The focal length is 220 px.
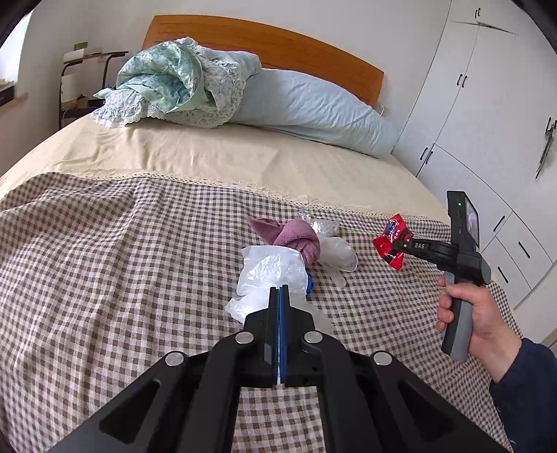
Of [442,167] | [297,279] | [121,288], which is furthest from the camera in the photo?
[442,167]

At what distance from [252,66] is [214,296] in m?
0.877

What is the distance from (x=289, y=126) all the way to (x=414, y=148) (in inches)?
53.15

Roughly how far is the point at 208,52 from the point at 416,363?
999 mm

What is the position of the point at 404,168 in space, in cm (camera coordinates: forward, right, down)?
(113.3, 73.2, -34.4)

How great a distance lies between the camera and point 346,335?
27.0 centimetres

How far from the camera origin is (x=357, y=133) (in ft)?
3.038

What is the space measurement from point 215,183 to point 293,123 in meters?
0.570

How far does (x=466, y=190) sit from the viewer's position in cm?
110.2

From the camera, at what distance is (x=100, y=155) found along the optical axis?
0.422 m

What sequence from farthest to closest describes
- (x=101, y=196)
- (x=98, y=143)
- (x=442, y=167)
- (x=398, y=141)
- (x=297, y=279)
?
(x=398, y=141)
(x=442, y=167)
(x=98, y=143)
(x=101, y=196)
(x=297, y=279)

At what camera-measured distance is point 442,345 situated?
19.7 centimetres

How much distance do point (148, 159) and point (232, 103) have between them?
0.365 metres

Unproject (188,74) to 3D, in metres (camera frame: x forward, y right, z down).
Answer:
(0.508, -0.258, -0.448)

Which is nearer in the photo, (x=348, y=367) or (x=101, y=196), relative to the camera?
(x=348, y=367)

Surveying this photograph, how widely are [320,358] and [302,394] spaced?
18.3 cm

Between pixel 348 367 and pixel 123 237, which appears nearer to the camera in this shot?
pixel 348 367

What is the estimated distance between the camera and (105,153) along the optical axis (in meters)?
0.437

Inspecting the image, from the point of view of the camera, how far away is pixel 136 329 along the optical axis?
0.178 metres

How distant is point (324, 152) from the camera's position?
854mm

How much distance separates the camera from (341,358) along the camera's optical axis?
0.211 ft

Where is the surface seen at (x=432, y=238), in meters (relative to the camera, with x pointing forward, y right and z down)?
(0.582, 0.481, 0.032)

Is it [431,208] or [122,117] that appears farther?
[431,208]
